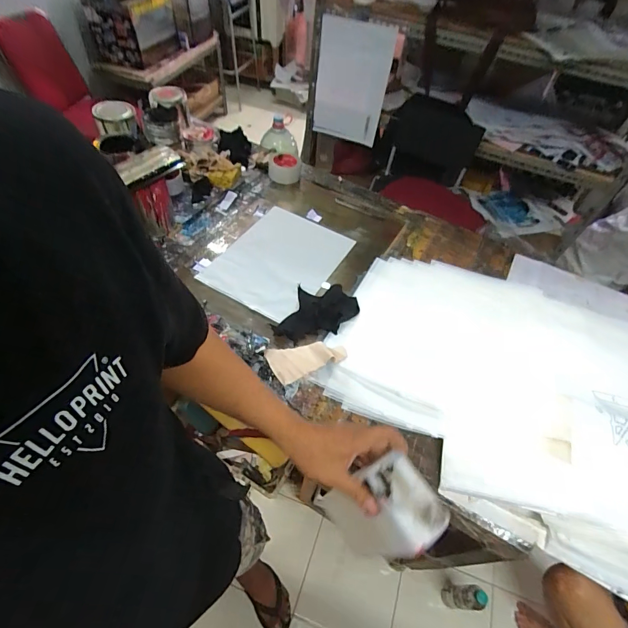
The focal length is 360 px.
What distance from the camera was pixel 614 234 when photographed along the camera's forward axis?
1.977m

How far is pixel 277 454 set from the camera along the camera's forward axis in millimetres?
1387

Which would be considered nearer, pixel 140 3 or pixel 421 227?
pixel 421 227

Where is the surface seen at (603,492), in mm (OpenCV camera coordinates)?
(449, 277, 564)

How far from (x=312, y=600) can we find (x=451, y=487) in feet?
2.949

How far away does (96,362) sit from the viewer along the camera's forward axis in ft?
0.654

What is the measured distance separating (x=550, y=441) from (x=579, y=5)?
1855 mm

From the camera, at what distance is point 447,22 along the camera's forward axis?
130.8cm

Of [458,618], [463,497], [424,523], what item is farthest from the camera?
[458,618]

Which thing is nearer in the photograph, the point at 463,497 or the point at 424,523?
the point at 424,523

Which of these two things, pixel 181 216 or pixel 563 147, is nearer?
pixel 181 216

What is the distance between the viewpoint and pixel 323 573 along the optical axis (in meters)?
1.256

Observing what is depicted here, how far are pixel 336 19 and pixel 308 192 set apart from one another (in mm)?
851

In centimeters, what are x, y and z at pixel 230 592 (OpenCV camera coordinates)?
(-27.4, 91.5, 119.6)

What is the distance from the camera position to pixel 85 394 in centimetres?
19.5

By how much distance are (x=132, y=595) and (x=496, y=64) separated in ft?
6.650

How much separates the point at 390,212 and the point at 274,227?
365 mm

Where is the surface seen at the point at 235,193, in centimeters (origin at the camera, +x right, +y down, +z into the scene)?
(-23.6, -36.3, 109.3)

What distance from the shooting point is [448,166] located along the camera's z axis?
5.559 ft

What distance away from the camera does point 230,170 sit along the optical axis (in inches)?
43.04

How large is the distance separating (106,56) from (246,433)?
2.329 metres

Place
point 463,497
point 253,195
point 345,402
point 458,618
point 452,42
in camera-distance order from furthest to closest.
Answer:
point 452,42, point 458,618, point 253,195, point 345,402, point 463,497

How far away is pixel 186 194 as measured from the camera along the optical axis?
107.1cm
